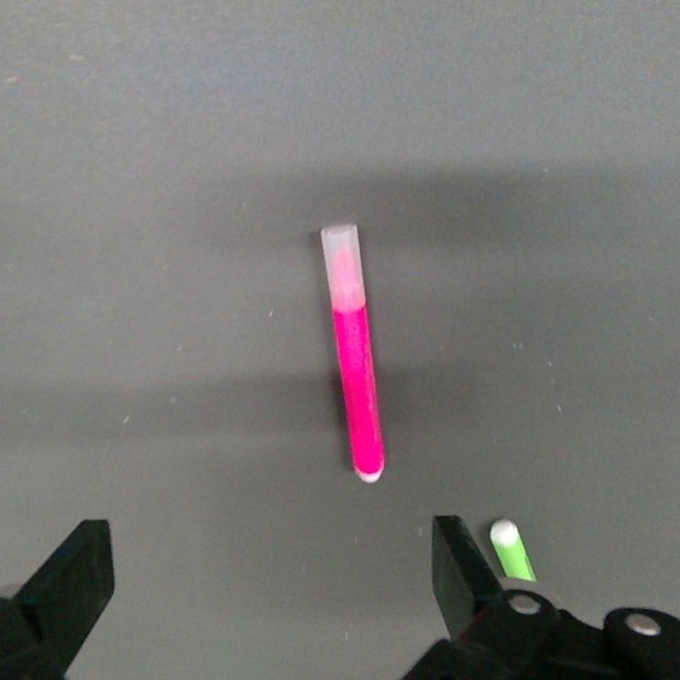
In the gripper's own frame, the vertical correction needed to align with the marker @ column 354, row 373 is 0.042 meters up.
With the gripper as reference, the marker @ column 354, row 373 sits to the right.
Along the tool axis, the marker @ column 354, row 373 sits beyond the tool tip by 0.095 meters.
